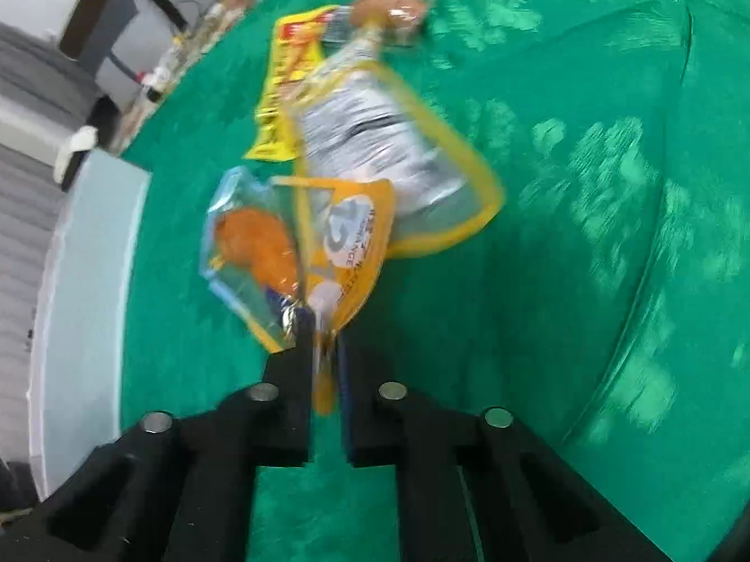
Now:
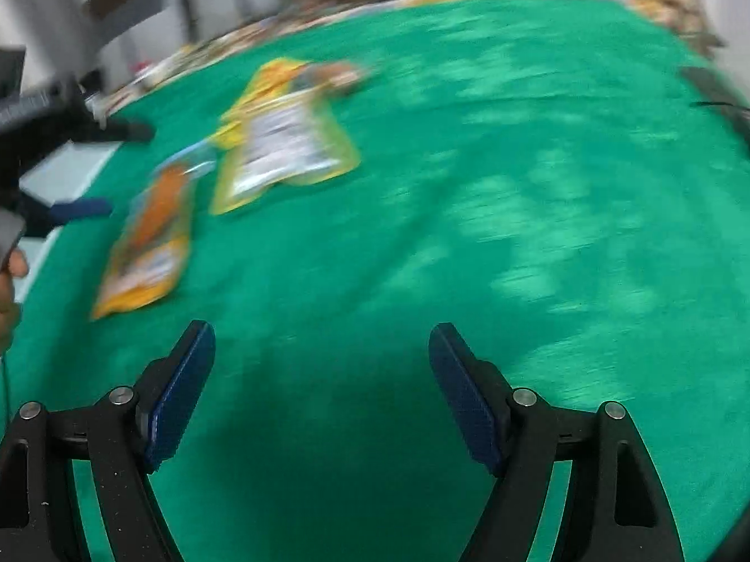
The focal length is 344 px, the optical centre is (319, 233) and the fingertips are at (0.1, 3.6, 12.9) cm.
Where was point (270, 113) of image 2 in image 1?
[326, 101]
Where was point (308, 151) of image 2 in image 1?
[414, 164]
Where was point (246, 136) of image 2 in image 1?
[308, 147]
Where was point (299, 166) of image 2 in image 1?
[413, 198]
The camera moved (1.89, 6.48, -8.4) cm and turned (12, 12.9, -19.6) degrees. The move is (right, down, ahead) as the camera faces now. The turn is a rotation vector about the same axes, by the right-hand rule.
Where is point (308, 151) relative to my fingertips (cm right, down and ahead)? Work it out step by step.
In image 1: (414, 164)
Lens distortion: small
Corrected for the turn = (414, 164) rotated by (-12, -12.9, 19.6) degrees = (339, 258)
Shift in y = 258 - 151 = 107 px
Pixels from centre = 258 - 233 = 25 px
Depth = (focal length * move down - pixels from centre * move ahead) / shift = (344 * 6.48 - 25 * (-8.4)) / 107 = (2229.12 - (-210)) / 107 = 2439.12 / 107 = 22.8 cm
Right of the camera ~ -0.8 cm
Down from the camera ~ -5.6 cm
From the fingertips = (right, down, depth) - fingertips = (-0.8, -5.6, 22.8) - (0.1, 3.6, 12.9) = (-0.9, -9.2, 9.9) cm
Between the fingers? no
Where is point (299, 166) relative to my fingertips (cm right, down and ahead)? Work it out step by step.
In image 1: (413, 198)
Lens distortion: small
Corrected for the turn = (413, 198) rotated by (-12, -12.9, 19.6) degrees = (329, 289)
Shift in y = 289 - 166 = 123 px
Pixels from centre = 289 - 233 = 56 px
Depth = (focal length * move down - pixels from centre * move ahead) / shift = (344 * 6.48 - 56 * (-8.4)) / 123 = (2229.12 - (-470.4)) / 123 = 2699.52 / 123 = 21.9 cm
Right of the camera = (x - centre x) * depth / focal length = (299 - 319) * 21.9 / 344 = -1.3 cm
Down from the camera = (y - centre y) * depth / focal length = (166 - 233) * 21.9 / 344 = -4.3 cm
From the fingertips = (right, down, depth) - fingertips = (-1.3, -4.3, 21.9) - (0.1, 3.6, 12.9) = (-1.4, -7.9, 9.0) cm
Between the fingers? no
